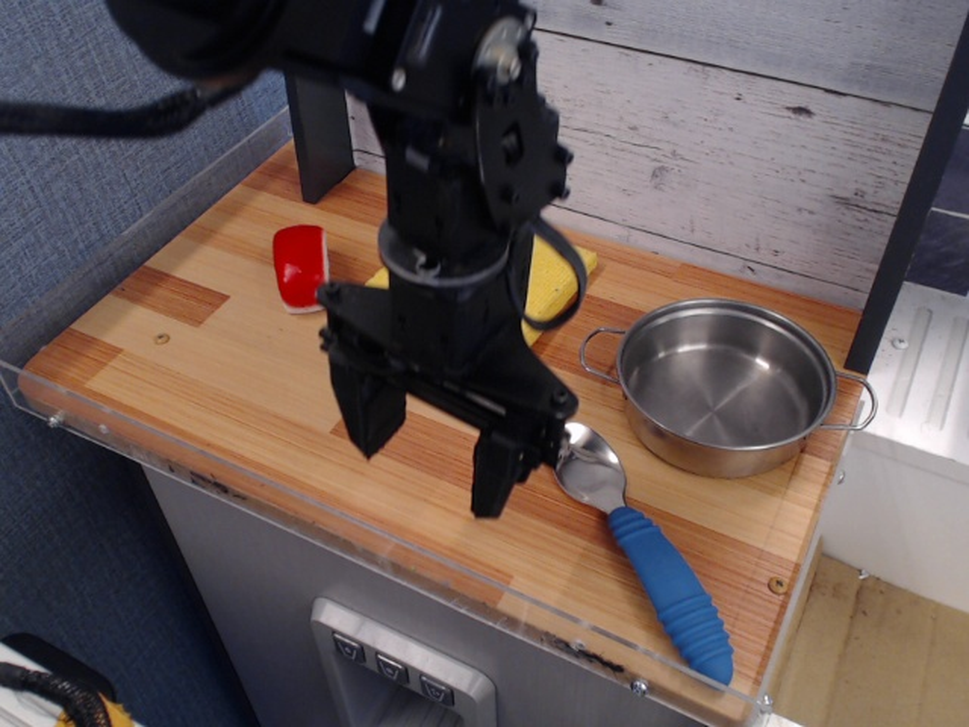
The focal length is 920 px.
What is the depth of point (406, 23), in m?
0.197
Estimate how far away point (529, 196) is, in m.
0.265
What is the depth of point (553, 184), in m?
0.274
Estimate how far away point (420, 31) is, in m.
0.198
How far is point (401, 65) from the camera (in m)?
0.199
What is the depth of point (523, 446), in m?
0.309
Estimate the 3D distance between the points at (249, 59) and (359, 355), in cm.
17.6
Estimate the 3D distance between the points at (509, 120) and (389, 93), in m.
0.045
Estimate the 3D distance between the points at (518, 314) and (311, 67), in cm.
15.0
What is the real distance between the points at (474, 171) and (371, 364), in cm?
10.6
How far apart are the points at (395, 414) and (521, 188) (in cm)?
14.0
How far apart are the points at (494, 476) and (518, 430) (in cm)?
2.2
